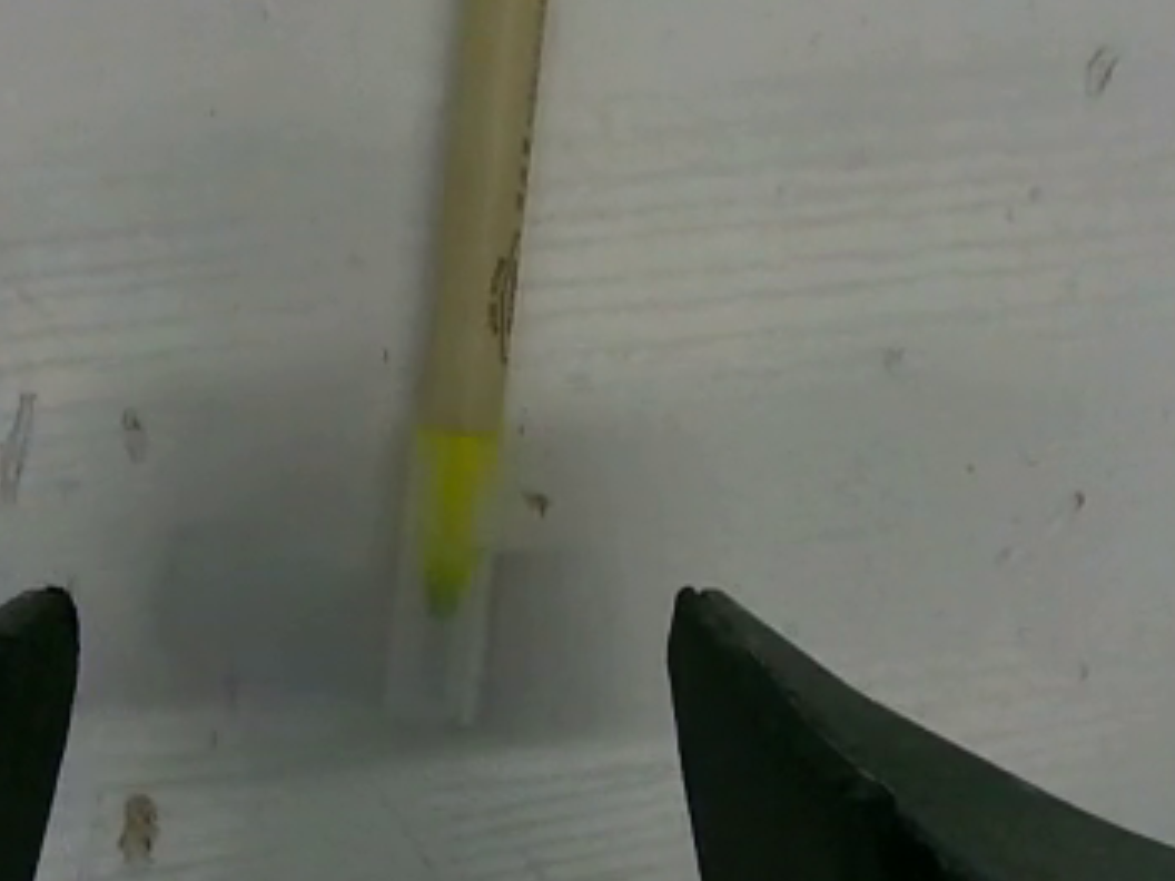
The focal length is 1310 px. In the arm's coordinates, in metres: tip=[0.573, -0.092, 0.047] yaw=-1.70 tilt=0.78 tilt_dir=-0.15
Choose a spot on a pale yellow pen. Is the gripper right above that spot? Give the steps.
Pale yellow pen: at (438, 619)
Spot straight below the gripper: (396, 564)
Offset right in the picture ≈ 0.006 m
Offset up in the picture ≈ -0.007 m
Picture right, in the arm's axes = (cos(yaw), sin(yaw)) = (cos(-1.70), sin(-1.70)) = (-0.129, -0.992)
Picture up, in the arm's axes = (-sin(yaw), cos(yaw)) = (0.992, -0.129)
Move = offset right × picture right + offset up × picture up = 0.006 × (-0.129, -0.992) + (-0.007) × (0.992, -0.129) = (-0.008, -0.005) m
Goal = tip + move = (0.573, -0.092) + (-0.008, -0.005) = (0.565, -0.097) m
Distance to move = √((-0.008)² + (-0.005)²) = 0.009 m
Lined up (within 0.02 m)? 0.009 < 0.02, so yes
